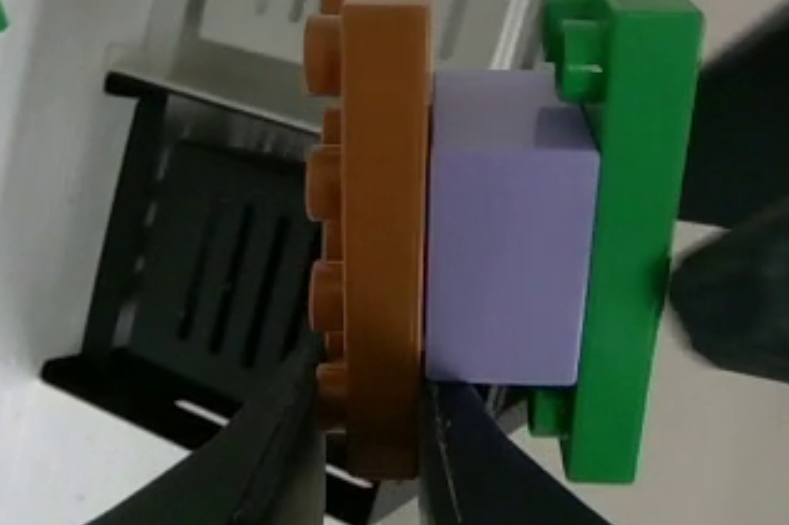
Query: Is the purple brick at (511, 207) small enough across to fit a 3 cm opening? Return a boolean.
Result: true
Query: What's the length of the vector from the green brick at (620, 43) to the purple brick at (511, 207)? Use centimetres. Roughly is fine. Reply in plain English.
Result: Looks like 2 cm.
Query: Estimate the physical length of the purple brick at (511, 207) from the picture. Use centimetres. Roughly is fine. Reply in plain English.
Result: Best guess, 4 cm.
Query: How much distance separates the camera from the purple brick at (511, 207)? Use centimetres. Roughly is fine. Reply in plain English.
Result: Maybe 11 cm.
